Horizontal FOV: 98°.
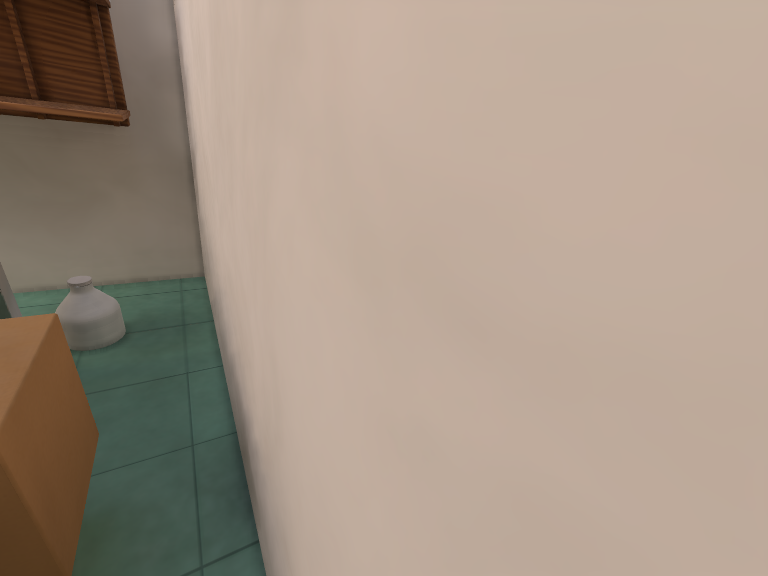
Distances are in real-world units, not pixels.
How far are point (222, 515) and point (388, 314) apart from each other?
122.4 centimetres

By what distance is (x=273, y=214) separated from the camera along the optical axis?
35.4 centimetres

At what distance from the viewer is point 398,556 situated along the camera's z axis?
18.9 cm

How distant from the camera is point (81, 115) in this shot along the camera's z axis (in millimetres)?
1395

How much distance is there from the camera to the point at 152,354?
5.352 ft

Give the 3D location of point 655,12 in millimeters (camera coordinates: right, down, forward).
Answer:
(52, -52, 64)

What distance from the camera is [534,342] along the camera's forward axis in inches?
3.76

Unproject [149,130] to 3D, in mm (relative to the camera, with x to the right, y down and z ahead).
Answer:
(-1322, -888, 1899)

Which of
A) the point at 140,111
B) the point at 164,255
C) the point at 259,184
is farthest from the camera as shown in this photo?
the point at 164,255

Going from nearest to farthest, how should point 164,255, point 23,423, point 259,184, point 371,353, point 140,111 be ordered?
1. point 371,353
2. point 259,184
3. point 23,423
4. point 140,111
5. point 164,255

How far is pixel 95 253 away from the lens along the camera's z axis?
2.03 meters

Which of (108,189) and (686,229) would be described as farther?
(108,189)

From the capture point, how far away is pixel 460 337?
0.402 ft

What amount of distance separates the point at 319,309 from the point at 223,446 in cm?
126.8

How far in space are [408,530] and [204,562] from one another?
3.646ft

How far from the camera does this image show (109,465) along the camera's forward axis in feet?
3.72

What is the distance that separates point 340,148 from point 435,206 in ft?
0.31

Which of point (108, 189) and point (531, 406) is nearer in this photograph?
point (531, 406)

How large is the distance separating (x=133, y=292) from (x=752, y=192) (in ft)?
8.55

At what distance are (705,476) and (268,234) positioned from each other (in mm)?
389

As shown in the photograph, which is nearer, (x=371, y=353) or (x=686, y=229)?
(x=686, y=229)

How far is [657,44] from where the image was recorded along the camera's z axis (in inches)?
2.53

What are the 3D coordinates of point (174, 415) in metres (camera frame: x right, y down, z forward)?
(-0.834, 0.508, 1.341)
